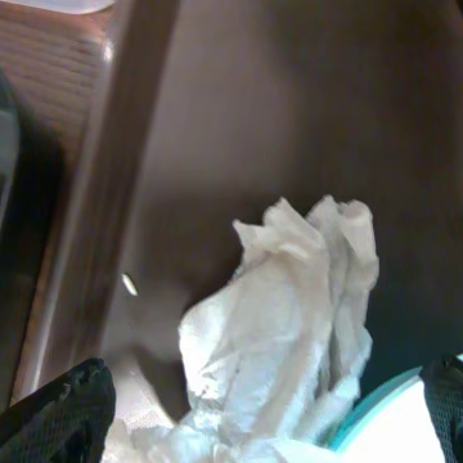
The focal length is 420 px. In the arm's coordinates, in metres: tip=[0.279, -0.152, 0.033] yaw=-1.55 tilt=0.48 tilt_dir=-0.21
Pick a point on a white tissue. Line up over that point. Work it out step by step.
White tissue: pixel (277, 342)
Spot straight below the gripper: (252, 347)
Gap right in the picture: about 0.007 m
Gap up in the picture: about 0.002 m
Picture right, in the arm's axes = (cos(yaw), sin(yaw)) = (cos(-1.55), sin(-1.55)) = (0.021, -1.000)
Picture up, in the arm's axes = (-sin(yaw), cos(yaw)) = (1.000, 0.021)
Move = gap right * picture right + gap up * picture up = 0.007 * (0.021, -1.000) + 0.002 * (1.000, 0.021) = (0.002, -0.007) m
New position = tip + move = (0.279, -0.152) + (0.002, -0.007) = (0.281, -0.159) m
Length of the move = sqrt(0.002^2 + (-0.007)^2) = 0.007 m
Lined up to begin with (within 0.02 m)? 0.007 < 0.02, so yes
